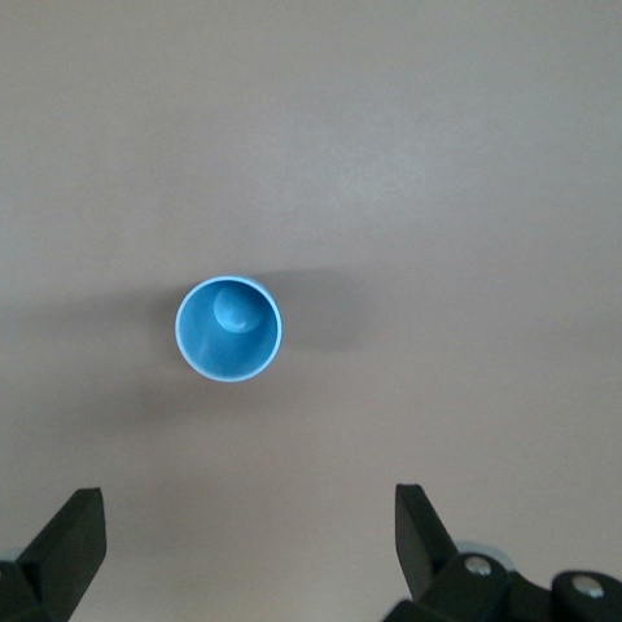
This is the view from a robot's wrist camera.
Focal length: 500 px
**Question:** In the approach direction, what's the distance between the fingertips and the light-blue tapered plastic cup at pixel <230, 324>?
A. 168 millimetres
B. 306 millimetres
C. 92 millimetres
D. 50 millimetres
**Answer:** B.

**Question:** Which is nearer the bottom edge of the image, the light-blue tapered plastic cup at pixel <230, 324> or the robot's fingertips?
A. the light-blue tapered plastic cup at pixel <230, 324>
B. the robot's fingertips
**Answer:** B.

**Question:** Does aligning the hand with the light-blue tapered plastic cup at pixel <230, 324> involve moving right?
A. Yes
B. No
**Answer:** B.

